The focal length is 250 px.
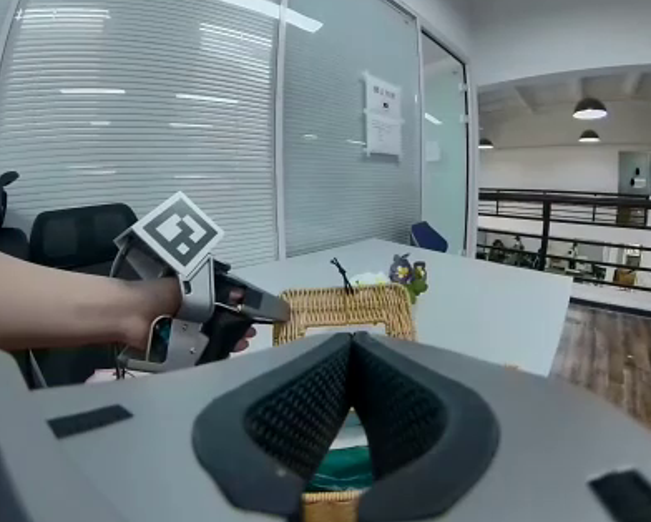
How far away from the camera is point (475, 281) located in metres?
0.757

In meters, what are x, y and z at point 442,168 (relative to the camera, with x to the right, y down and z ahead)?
(0.968, -0.742, 1.834)

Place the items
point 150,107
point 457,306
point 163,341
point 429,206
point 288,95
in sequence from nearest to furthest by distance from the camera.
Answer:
1. point 163,341
2. point 457,306
3. point 150,107
4. point 288,95
5. point 429,206

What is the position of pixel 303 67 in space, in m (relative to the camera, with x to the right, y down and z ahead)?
(-0.125, -0.889, 0.955)

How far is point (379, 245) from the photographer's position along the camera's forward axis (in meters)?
1.280

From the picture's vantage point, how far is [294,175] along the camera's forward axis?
3.546 feet

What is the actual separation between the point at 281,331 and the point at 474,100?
9.132 feet

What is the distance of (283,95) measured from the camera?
945mm

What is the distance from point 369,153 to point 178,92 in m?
0.988

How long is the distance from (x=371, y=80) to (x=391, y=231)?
0.932 m

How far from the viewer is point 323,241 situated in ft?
4.109

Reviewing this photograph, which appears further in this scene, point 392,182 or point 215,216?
point 392,182

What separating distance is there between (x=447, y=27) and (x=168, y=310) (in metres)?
2.762

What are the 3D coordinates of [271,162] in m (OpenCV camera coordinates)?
(-0.236, -0.411, 1.001)

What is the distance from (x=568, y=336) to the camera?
1.379m

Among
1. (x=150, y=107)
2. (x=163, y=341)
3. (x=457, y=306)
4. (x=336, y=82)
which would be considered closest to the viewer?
(x=163, y=341)

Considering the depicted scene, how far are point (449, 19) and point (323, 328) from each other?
2.814m

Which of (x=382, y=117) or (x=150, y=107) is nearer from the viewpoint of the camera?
(x=150, y=107)

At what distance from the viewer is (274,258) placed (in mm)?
1117

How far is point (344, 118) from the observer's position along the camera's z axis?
45.48 inches

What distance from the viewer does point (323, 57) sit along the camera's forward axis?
39.06 inches

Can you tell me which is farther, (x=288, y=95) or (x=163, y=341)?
(x=288, y=95)

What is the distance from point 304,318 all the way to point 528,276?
835 mm
